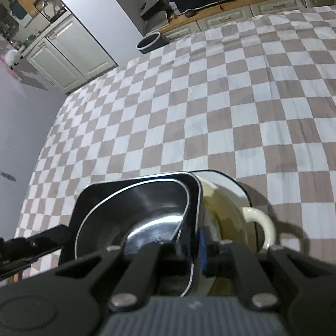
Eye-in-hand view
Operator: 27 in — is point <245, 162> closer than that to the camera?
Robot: yes
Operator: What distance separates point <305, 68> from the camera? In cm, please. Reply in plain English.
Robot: The distance from the camera to point <305, 68> is 33.5 cm.
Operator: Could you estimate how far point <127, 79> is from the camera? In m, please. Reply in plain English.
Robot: In this image, the depth of point <127, 79> is roughly 0.603 m.
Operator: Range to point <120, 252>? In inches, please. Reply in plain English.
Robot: Relative to the camera, point <120, 252> sits at a depth of 3.4 in.
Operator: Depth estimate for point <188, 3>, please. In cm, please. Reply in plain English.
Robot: The distance from the camera to point <188, 3> is 172.7 cm.
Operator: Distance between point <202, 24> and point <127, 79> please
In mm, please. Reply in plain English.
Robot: The direct distance between point <202, 24> and point <127, 79> works out to 1633 mm.
